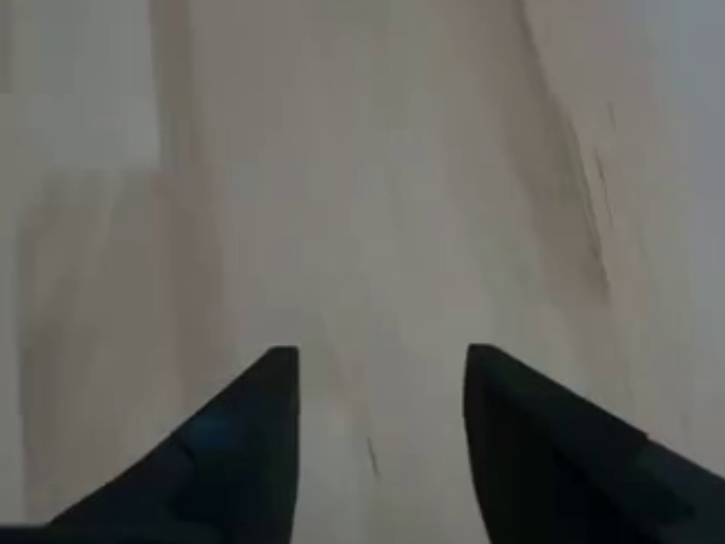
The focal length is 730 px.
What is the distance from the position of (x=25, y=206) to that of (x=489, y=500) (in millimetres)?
177

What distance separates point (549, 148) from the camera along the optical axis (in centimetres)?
25.8

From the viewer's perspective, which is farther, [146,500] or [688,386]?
[688,386]

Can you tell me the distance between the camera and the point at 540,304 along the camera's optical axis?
24.0 centimetres

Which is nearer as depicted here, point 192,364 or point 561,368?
point 192,364

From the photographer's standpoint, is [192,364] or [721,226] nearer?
[192,364]

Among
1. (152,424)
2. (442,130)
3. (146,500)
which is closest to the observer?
(146,500)

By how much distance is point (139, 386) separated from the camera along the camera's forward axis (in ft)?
0.680

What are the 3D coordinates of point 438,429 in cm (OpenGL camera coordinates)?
(2.2, -4.7, -22.1)

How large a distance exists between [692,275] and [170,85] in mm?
186

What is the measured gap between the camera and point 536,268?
0.797 ft

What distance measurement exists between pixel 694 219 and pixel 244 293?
0.158m

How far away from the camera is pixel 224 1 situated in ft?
0.823

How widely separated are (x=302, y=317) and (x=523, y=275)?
7.4cm

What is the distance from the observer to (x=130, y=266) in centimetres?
21.7

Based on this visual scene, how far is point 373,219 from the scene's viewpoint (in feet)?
0.777

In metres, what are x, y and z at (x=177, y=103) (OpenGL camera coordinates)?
(-0.062, 0.056, -0.236)

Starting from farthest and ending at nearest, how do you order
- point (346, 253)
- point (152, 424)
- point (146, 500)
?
point (346, 253)
point (152, 424)
point (146, 500)

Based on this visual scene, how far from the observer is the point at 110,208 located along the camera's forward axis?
0.221 meters

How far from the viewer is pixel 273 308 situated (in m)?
0.222

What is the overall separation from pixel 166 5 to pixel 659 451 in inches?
8.91

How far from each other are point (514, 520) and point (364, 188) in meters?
0.163

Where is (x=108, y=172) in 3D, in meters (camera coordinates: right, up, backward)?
(-0.081, 0.031, -0.224)
